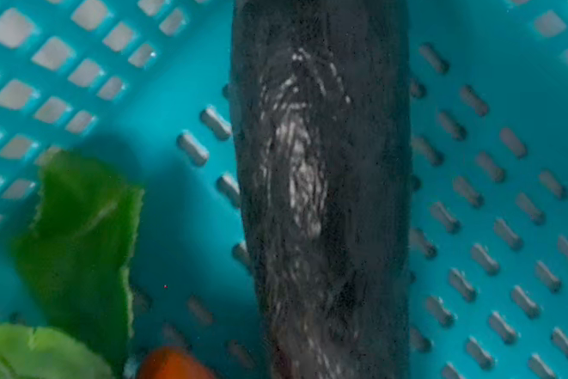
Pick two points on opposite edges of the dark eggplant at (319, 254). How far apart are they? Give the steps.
True size ≈ 3.5 cm
Opposite edges: (249, 256), (406, 252)
Size in pixels = √((406 - 249)² + (256 - 252)²) = 157 px
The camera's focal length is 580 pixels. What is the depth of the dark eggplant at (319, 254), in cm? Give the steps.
Depth = focal length · true size / size in pixels = 580 · 3.5 / 157 = 12.9 cm
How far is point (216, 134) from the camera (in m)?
0.164
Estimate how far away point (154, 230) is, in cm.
15.9
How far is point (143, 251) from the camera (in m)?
0.159
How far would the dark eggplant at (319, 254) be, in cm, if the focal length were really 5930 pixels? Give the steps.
Depth = focal length · true size / size in pixels = 5930 · 3.5 / 157 = 132.2 cm
